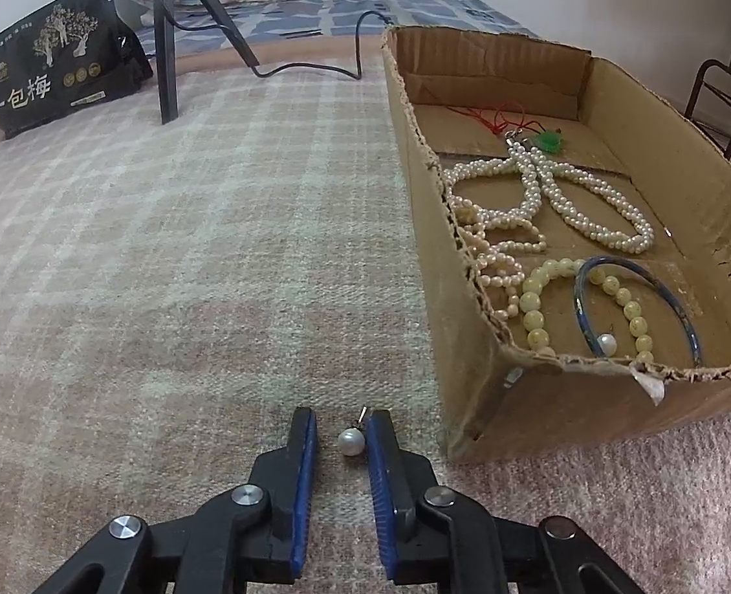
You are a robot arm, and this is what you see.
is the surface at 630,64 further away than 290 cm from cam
No

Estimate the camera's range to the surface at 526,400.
Roughly 7.5 cm.

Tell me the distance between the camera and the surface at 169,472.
Estimated at 11.0 cm.

